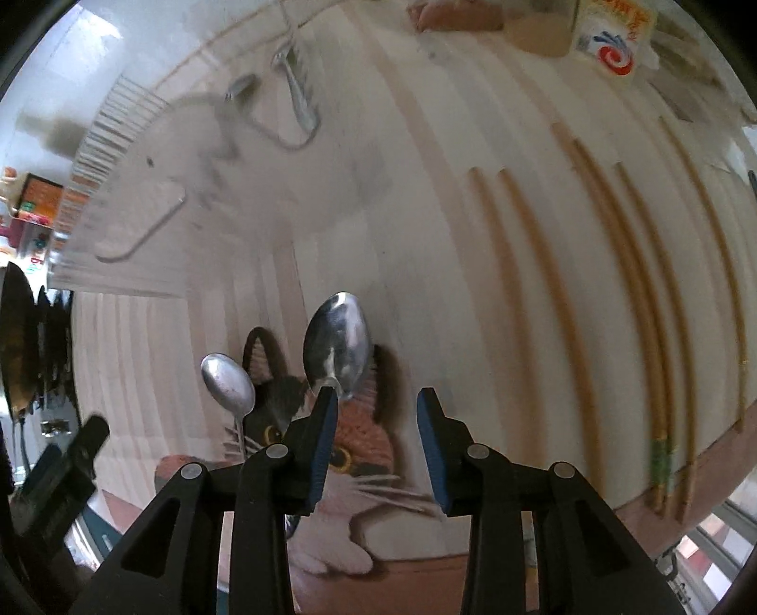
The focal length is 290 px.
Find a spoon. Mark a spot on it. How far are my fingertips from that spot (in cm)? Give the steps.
Where the fingertips would meet: pixel (382, 401), depth ~ 12.9 cm
Spoon: pixel (337, 349), depth ~ 11.6 cm
Forward = object depth - fingertip depth = 11.6 - 12.9 = -1.3 cm
Right of the fingertips ~ -1.8 cm
Down from the fingertips ~ -2.5 cm
Total distance = sqrt(forward**2 + right**2 + down**2) = sqrt((-1.3)**2 + (-1.8)**2 + (-2.5)**2) = 3.3 cm
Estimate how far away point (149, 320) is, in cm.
16.6
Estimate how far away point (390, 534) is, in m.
0.113
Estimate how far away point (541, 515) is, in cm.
5.2
